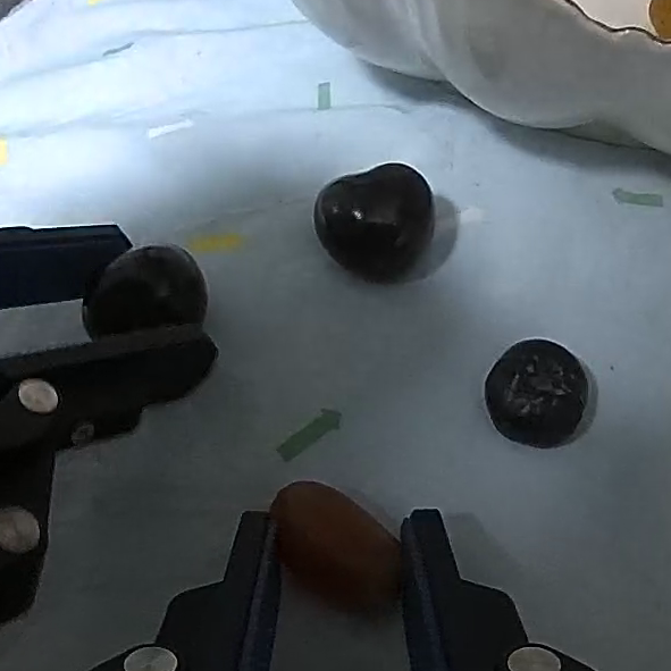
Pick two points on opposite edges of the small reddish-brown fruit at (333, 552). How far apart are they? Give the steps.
True size ≈ 1.9 cm
Edge pixels: (307, 592), (363, 508)
Apparent size = √((363 - 307)² + (592 - 508)²) = 101 px
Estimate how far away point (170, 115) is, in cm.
21.8
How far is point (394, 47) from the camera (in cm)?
17.7
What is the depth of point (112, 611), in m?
0.125
